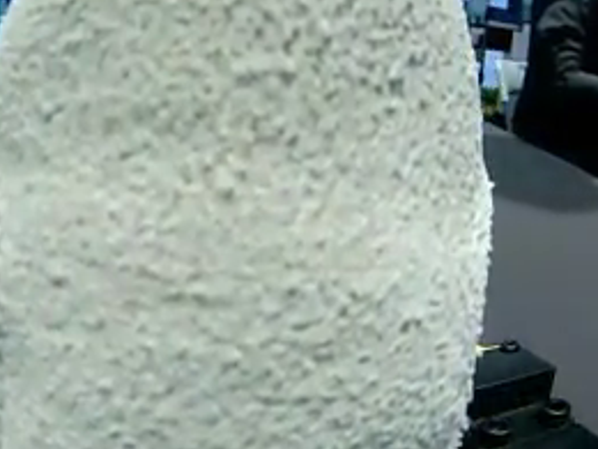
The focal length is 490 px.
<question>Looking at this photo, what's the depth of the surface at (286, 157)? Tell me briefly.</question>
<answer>Roughly 2.0in.</answer>
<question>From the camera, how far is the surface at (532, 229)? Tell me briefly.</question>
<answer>Somewhere near 10.7in.</answer>
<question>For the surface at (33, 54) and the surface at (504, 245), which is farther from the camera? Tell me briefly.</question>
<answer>It's the surface at (504, 245).</answer>
